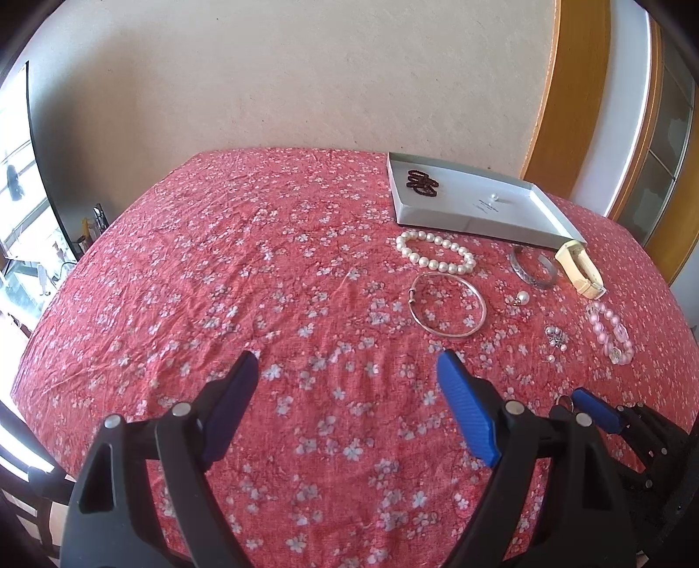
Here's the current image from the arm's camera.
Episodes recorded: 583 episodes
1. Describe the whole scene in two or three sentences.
A table covered in a red floral cloth stands against a plain light wall. A shallow white tray holding a dark beaded strand sits near the back, and bracelets and other small pieces of jewelry are spread in front of it. Black gripper parts, some with blue pads, reach in from the bottom of the view.
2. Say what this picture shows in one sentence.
Several pieces of jewelry and a shallow tray sit on a table with a flower-patterned covering, with dark robotic grippers in the foreground.
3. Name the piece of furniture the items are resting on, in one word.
Table
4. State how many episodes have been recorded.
583 episodes have been recorded.
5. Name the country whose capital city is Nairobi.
Kenya
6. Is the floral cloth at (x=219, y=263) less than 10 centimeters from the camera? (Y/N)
N
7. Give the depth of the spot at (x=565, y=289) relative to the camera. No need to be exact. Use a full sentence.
The camera sees the spot at (x=565, y=289) at a depth of 24 centimeters.
